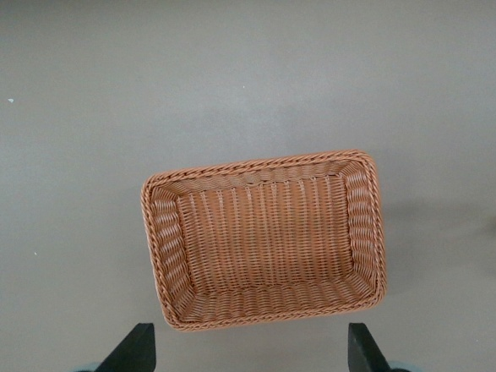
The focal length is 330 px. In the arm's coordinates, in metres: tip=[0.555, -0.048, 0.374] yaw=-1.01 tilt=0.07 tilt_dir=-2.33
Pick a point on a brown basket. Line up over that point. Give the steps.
Brown basket: pixel (264, 240)
Where the gripper would land: (262, 209)
Gap right in the image ≈ 0.001 m
Gap up in the image ≈ -0.051 m
Image right, in the arm's axes = (cos(yaw), sin(yaw)) = (cos(-1.01), sin(-1.01)) = (0.532, -0.847)
Image up, in the arm's axes = (-sin(yaw), cos(yaw)) = (0.847, 0.532)
Move = gap right * image right + gap up * image up = 0.001 * (0.532, -0.847) + (-0.051) * (0.847, 0.532) = (-0.043, -0.028) m
Goal = tip + move = (0.555, -0.048) + (-0.043, -0.028) = (0.512, -0.076) m
Distance to move = sqrt((-0.043)^2 + (-0.028)^2) = 0.051 m
Already lined up (within 0.02 m)? 0.051 >= 0.02, so no
